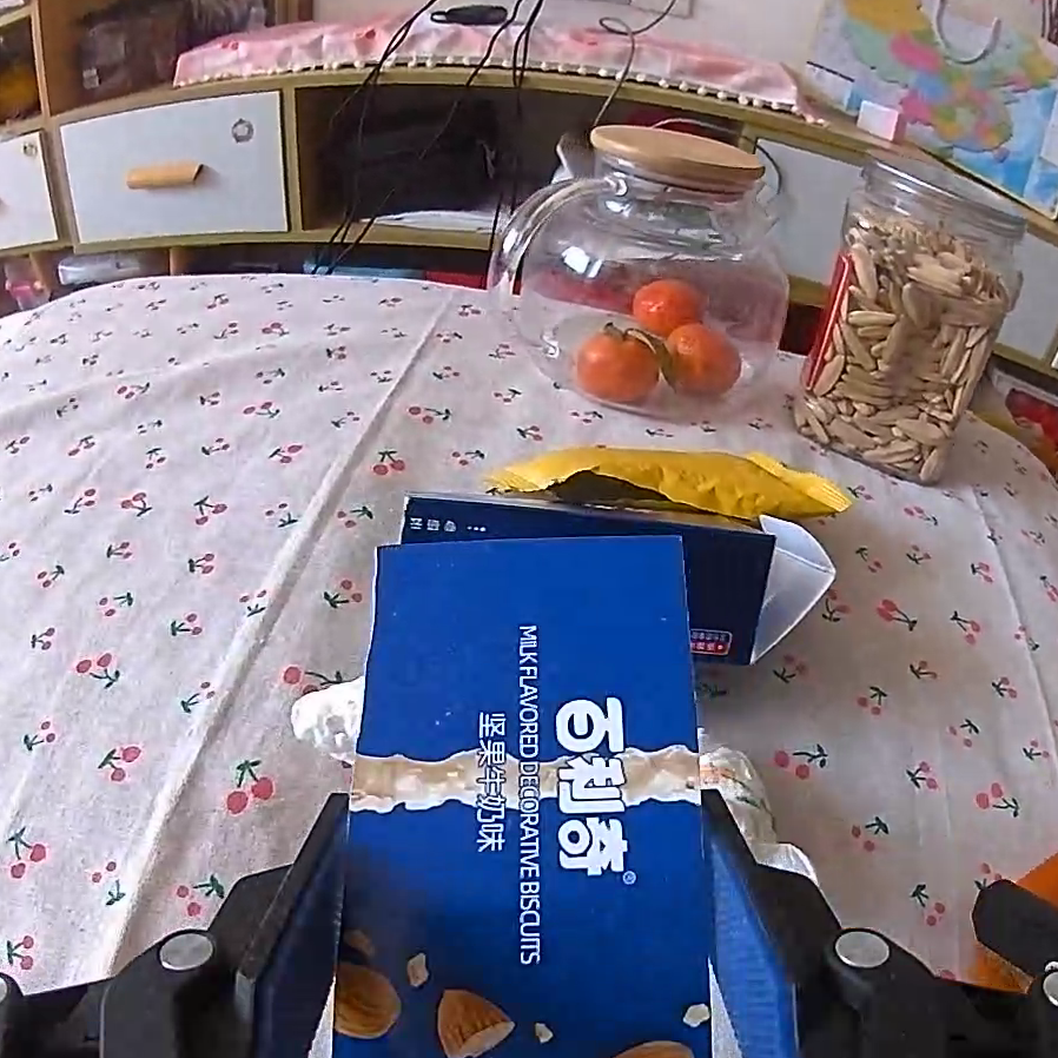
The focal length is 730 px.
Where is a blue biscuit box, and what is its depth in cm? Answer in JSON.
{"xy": [523, 966], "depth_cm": 9.2}
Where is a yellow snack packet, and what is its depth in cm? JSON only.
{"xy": [746, 488], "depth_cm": 25.3}
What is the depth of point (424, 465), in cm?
30.0
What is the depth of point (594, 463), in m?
0.25
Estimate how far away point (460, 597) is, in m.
0.12
